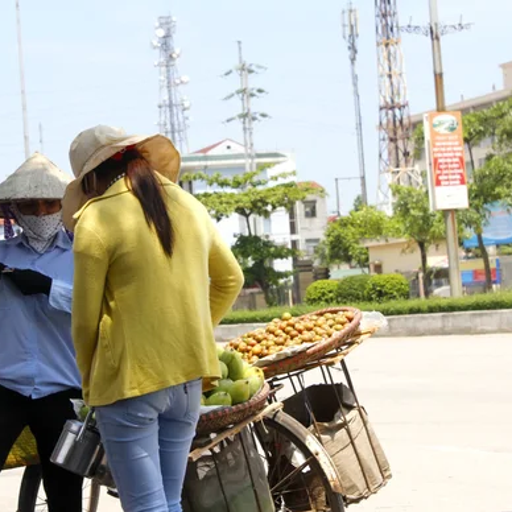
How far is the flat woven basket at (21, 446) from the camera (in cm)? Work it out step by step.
Edge pixels: (24, 427), (24, 466)
True size ~ 15.5 cm
Size in pixels = 466 - 427 = 39 px
Focal length ~ 1190 px
Depth = focal length * true size / size in pixels = 1190 * 15.5 / 39 = 472.9 cm
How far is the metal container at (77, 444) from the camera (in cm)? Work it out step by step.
Edge pixels: (92, 410), (66, 470)
True size ~ 21.3 cm
Size in pixels = sqrt((92 - 66)**2 + (470 - 410)**2) = 65 px
Depth = focal length * true size / size in pixels = 1190 * 21.3 / 65 = 390.0 cm
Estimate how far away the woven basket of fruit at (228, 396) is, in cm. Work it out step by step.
Edge pixels: (218, 347), (218, 431)
True size ~ 31.5 cm
Size in pixels = 431 - 347 = 84 px
Depth = focal length * true size / size in pixels = 1190 * 31.5 / 84 = 446.2 cm
